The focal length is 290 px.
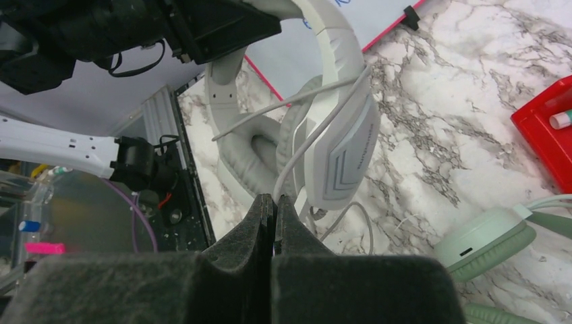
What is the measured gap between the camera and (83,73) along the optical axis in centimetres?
67.9

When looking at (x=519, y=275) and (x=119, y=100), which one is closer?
(x=519, y=275)

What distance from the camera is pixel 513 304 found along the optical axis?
339 mm

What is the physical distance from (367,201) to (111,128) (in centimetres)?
74.7

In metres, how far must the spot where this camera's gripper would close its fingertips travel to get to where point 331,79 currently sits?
0.099

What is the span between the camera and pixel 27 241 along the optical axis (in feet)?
2.554

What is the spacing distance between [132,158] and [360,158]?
17.69 inches

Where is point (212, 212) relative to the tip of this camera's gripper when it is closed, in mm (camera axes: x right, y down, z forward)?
(-141, 76, 425)

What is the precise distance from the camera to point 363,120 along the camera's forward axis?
0.209 m

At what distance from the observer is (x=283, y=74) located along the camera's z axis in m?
0.530

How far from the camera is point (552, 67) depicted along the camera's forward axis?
410mm

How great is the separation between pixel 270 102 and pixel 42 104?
0.562 metres

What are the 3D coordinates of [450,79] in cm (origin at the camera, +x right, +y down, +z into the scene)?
(26.1, -13.4, 46.5)

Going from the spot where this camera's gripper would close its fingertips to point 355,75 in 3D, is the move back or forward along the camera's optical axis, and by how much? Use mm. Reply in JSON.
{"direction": "forward", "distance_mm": 54}

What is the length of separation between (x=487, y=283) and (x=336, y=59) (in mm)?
343

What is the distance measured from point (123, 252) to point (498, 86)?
771 mm

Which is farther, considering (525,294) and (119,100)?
(119,100)

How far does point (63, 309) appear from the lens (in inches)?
1.19

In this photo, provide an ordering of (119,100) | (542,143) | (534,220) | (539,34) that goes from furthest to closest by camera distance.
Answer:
(119,100) → (539,34) → (542,143) → (534,220)

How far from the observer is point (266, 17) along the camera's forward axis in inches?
10.46

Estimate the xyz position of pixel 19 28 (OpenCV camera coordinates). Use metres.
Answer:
(-0.235, -0.119, 0.254)

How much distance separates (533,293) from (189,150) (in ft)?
2.068

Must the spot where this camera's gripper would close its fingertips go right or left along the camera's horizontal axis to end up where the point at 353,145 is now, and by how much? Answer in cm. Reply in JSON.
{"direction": "right", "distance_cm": 5.3}

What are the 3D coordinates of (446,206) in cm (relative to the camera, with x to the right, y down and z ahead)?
(22.1, 6.0, 40.5)

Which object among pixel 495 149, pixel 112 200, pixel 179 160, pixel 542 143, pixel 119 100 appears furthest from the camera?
pixel 119 100

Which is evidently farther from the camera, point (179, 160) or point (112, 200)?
point (112, 200)

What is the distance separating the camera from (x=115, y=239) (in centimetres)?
66.3
